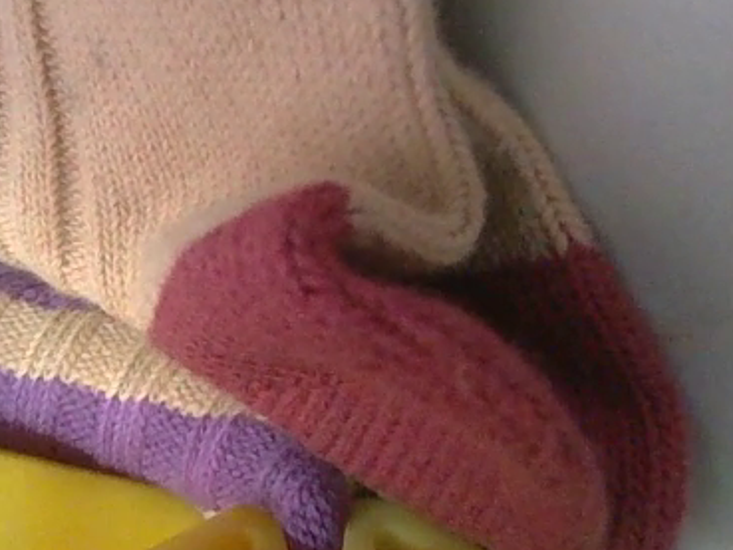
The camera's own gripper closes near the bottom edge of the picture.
Determine the displacement, expressed in the gripper frame, that brings the fingertips to the cream sock at (x=134, y=48). left 18 mm, up 58 mm and forward 5 mm
